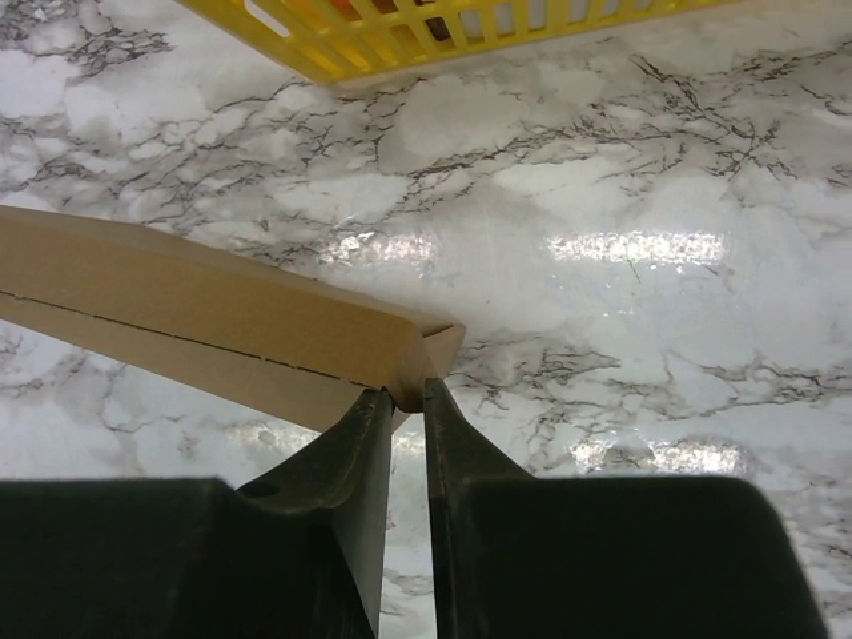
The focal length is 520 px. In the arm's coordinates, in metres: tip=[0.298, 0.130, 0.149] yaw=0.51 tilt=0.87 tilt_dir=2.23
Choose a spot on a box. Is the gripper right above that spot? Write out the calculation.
Box: at (285, 345)
Going straight down, the gripper lands at: (457, 358)
Gap right in the picture ≈ -0.039 m
Gap up in the picture ≈ 0.013 m
Picture right, in the arm's axes = (cos(yaw), sin(yaw)) = (cos(0.51), sin(0.51)) = (0.873, 0.488)
Picture up, in the arm's axes = (-sin(yaw), cos(yaw)) = (-0.488, 0.873)
Move = gap right * picture right + gap up * picture up = -0.039 * (0.873, 0.488) + 0.013 * (-0.488, 0.873) = (-0.040, -0.008) m
Goal = tip + move = (0.298, 0.130) + (-0.040, -0.008) = (0.258, 0.122) m
Distance to move = sqrt((-0.040)^2 + (-0.008)^2) = 0.041 m
Lined up (within 0.02 m)? 0.041 >= 0.02, so no
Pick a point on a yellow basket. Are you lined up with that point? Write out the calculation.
Yellow basket: at (333, 40)
Going straight down, the gripper lands at: (457, 358)
Gap right in the picture ≈ -0.049 m
Gap up in the picture ≈ 0.143 m
Picture right, in the arm's axes = (cos(yaw), sin(yaw)) = (cos(0.51), sin(0.51)) = (0.873, 0.488)
Picture up, in the arm's axes = (-sin(yaw), cos(yaw)) = (-0.488, 0.873)
Move = gap right * picture right + gap up * picture up = -0.049 * (0.873, 0.488) + 0.143 * (-0.488, 0.873) = (-0.113, 0.101) m
Goal = tip + move = (0.298, 0.130) + (-0.113, 0.101) = (0.185, 0.231) m
Distance to move = sqrt((-0.113)^2 + 0.101^2) = 0.152 m
Lined up (within 0.02 m)? 0.152 >= 0.02, so no
